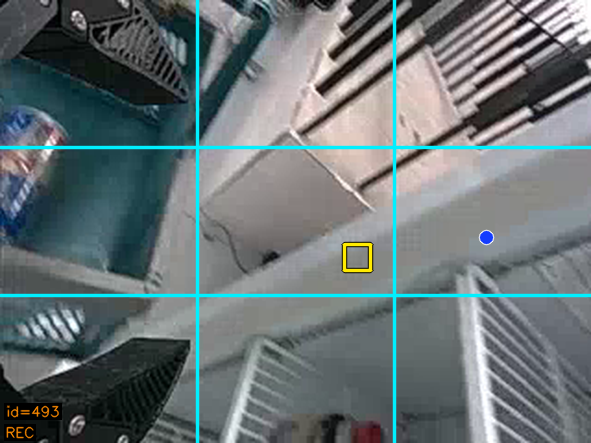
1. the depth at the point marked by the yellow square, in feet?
1.2
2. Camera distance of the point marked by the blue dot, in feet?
1.0
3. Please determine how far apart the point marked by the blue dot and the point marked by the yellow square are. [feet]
0.4
